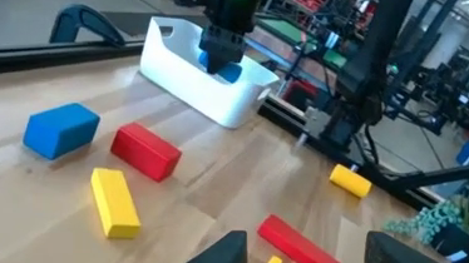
Which horizontal direction does the red block located at <277, 233> take toward the yellow bar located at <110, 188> in this image, right or left?
left

I'm trying to figure out the layout here. Is the red block located at <277, 233> on the left or the right of the blue cube located at <60, 129> in the photo?
right

The red block located at <277, 233> stays where it is. Does the blue cube located at <60, 129> need to move up or down in the image to get there?
down

